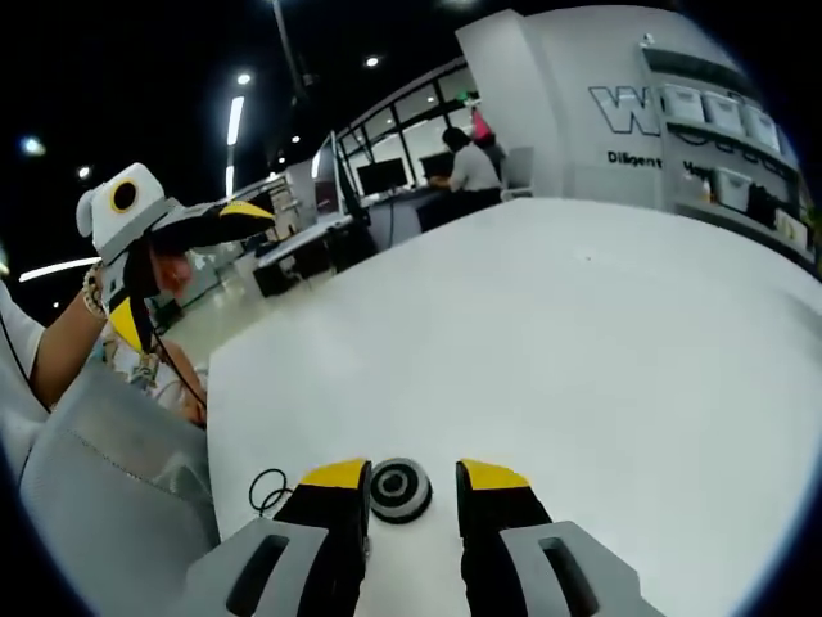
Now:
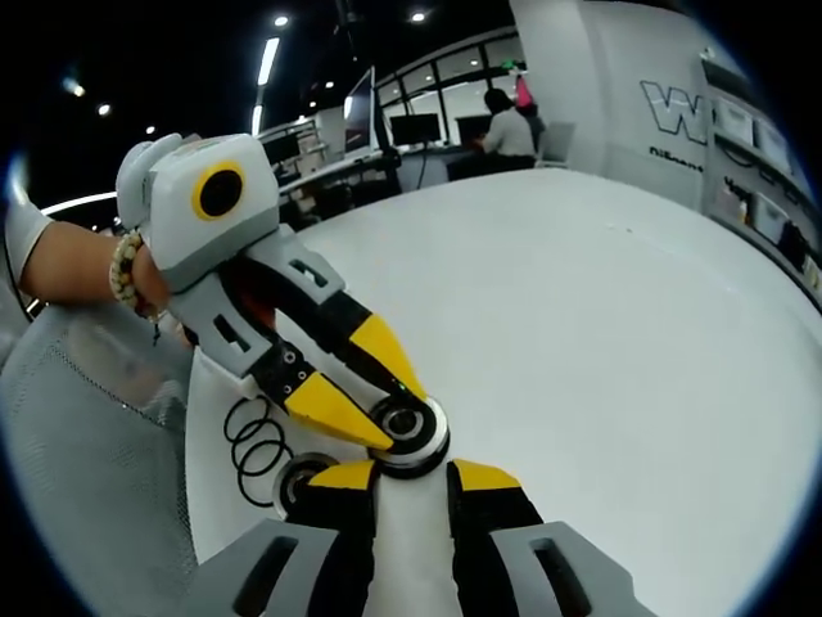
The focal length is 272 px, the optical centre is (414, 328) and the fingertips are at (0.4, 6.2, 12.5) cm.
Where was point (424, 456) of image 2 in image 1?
[412, 507]
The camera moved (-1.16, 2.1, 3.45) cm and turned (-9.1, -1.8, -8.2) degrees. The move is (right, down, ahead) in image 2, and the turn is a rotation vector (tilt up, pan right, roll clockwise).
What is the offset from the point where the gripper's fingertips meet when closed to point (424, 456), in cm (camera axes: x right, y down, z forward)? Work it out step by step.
In image 1: (412, 507)
Lens distortion: too large to triangulate
Depth ≈ 11.0 cm
Right of the camera ≈ 0.4 cm
Down from the camera ≈ 5.6 cm
Offset = (right, down, depth) − fingertips = (0.4, 5.6, 11.0) − (0.4, 6.2, 12.5) = (0.0, -0.6, -1.5) cm
Between the fingers? yes
